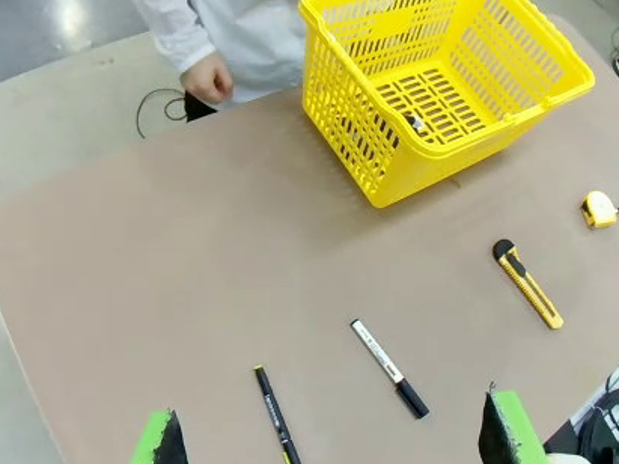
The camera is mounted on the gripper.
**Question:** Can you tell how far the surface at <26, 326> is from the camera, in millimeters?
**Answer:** around 541 mm

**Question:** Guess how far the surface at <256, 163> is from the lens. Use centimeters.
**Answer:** around 70 cm

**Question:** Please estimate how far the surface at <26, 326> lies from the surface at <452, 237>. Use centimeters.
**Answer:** around 54 cm

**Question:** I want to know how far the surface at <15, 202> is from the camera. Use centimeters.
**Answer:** around 60 cm

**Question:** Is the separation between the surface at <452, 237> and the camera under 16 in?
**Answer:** no

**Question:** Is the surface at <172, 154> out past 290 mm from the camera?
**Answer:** yes

